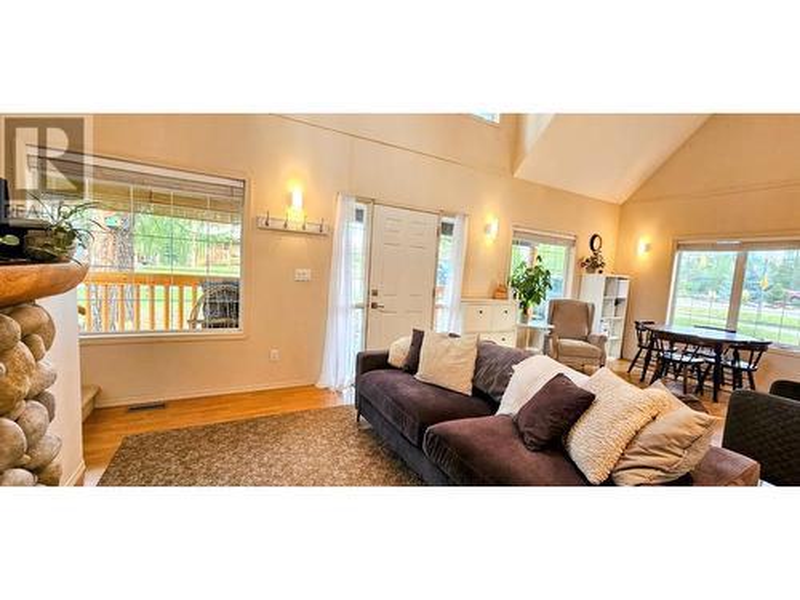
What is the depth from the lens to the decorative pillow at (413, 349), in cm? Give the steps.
Opposite edges: (419, 329), (408, 373)
Real size across the view ≈ 35.3 cm
Size in pixels = √((419 − 408)² + (373 − 329)²) = 45 px
Focal length ≈ 360 px
Depth = focal length × real size ÷ size in pixels = 360 × 35.3 ÷ 45 = 282.4 cm
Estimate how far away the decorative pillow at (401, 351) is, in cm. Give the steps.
Opposite edges: (406, 335), (397, 368)
Real size across the view ≈ 26.9 cm
Size in pixels = √((406 − 397)² + (368 − 335)²) = 34 px
Depth = focal length × real size ÷ size in pixels = 360 × 26.9 ÷ 34 = 284.8 cm
